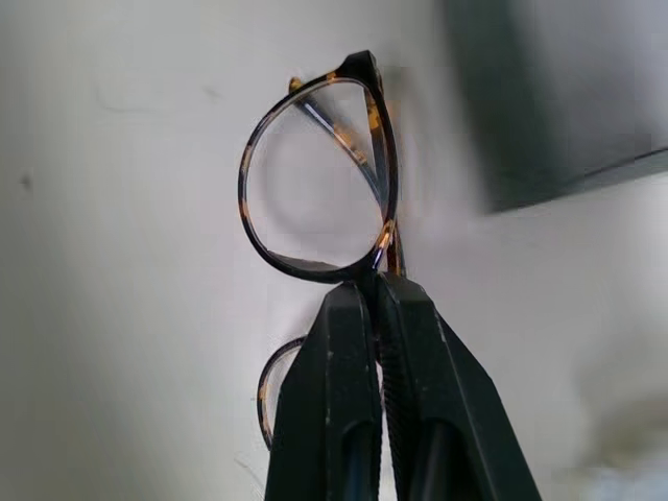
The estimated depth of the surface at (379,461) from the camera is 6.4 centimetres.
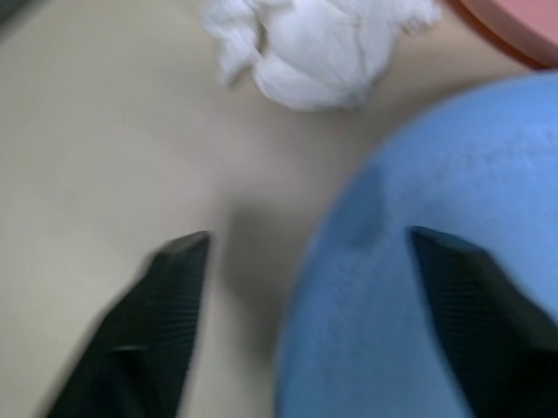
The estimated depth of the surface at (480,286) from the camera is 7.0 centimetres.
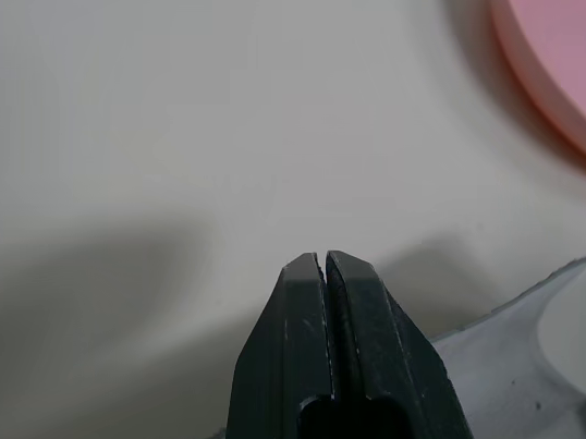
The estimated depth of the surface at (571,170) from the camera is 22.4 centimetres.
